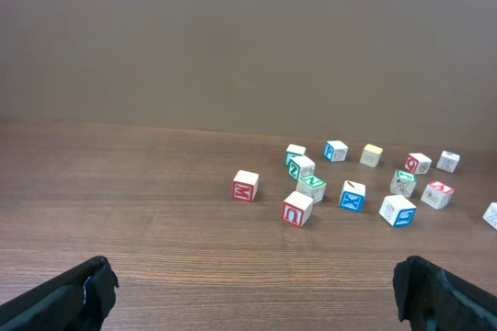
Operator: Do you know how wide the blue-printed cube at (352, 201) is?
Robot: 31 millimeters.
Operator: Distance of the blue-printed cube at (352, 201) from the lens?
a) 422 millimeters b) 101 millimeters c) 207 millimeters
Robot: a
